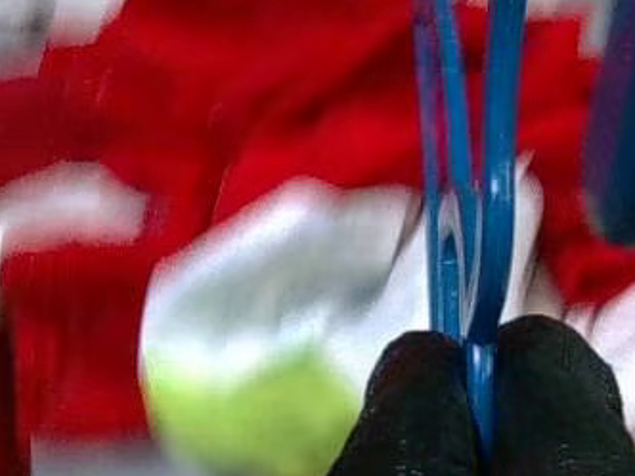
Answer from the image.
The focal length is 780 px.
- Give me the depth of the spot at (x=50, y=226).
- Roughly 12.7 inches
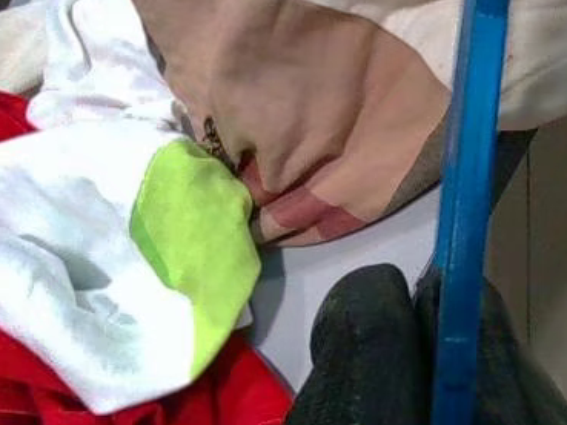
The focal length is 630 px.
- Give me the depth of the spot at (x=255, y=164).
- Roughly 9.6 inches
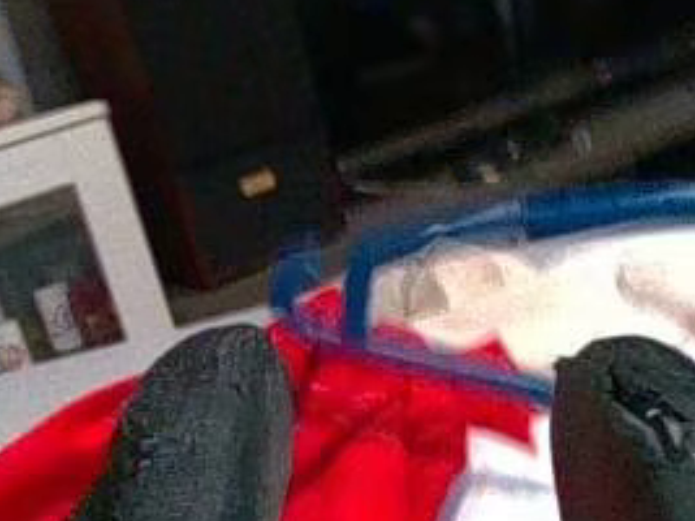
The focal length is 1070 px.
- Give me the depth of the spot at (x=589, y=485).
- Roughly 3.6 inches
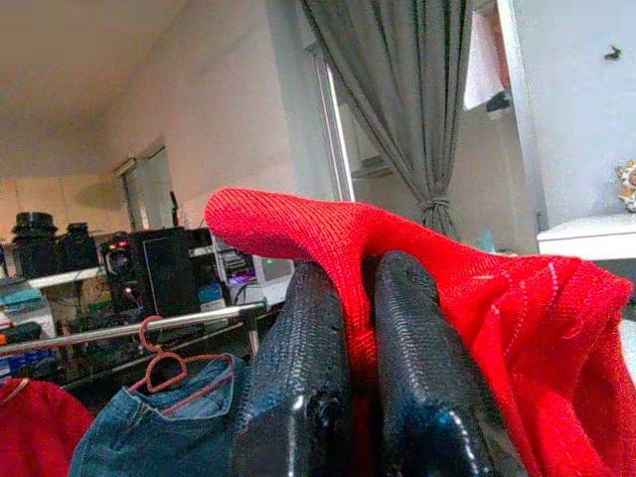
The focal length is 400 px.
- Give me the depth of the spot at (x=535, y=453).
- Roughly 3.2 inches
